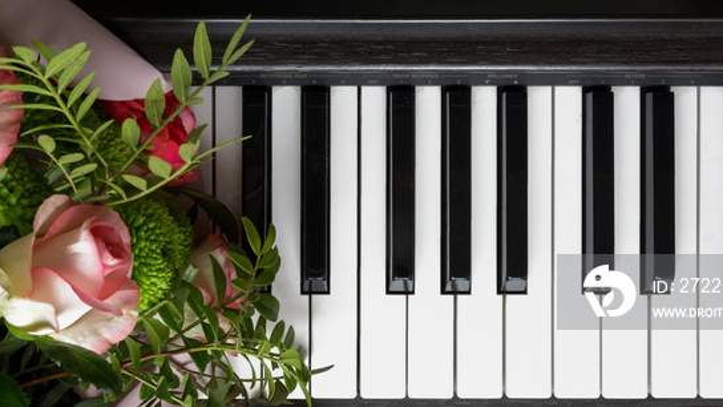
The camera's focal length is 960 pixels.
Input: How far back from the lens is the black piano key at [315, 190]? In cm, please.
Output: Maybe 48.2 cm.
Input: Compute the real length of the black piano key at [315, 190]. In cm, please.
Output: Roughly 10.3 cm at its longest.
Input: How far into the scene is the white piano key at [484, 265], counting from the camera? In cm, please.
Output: It's about 49.5 cm away.
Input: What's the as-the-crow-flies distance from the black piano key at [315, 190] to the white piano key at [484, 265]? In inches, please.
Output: approx 3.8 in
